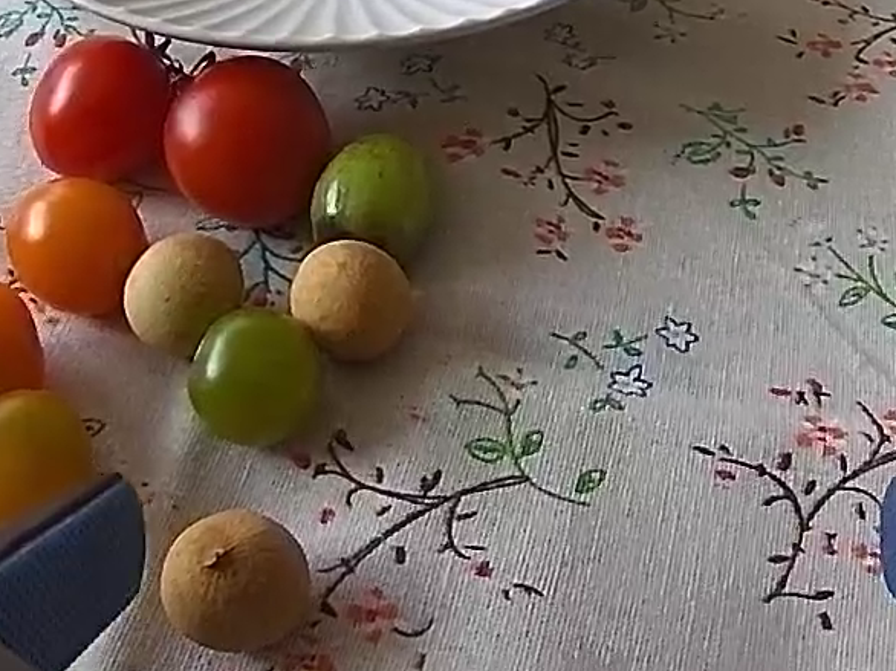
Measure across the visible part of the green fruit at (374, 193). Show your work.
Physical span ≈ 2.5 cm
Edge pixels: (319, 177), (433, 210)
Span in pixels = √((433 − 319)² + (210 − 177)²) = 119 px
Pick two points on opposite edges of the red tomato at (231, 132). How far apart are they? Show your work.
Physical span ≈ 3.7 cm
Edge pixels: (172, 107), (320, 170)
Span in pixels = √((320 − 172)² + (170 − 107)²) = 161 px
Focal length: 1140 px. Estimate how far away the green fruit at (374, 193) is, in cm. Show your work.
Depth = focal length × physical span / span in pixels = 1140 × 2.5 / 119 = 23.9 cm
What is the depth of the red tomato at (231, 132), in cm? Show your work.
Depth = focal length × physical span / span in pixels = 1140 × 3.7 / 161 = 26.2 cm
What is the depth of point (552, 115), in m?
0.289
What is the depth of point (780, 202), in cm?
27.5
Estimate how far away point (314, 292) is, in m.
0.225
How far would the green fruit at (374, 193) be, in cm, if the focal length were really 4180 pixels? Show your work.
Depth = focal length × physical span / span in pixels = 4180 × 2.5 / 119 = 87.8 cm
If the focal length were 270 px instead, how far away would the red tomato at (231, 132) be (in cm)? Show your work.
Depth = focal length × physical span / span in pixels = 270 × 3.7 / 161 = 6.2 cm
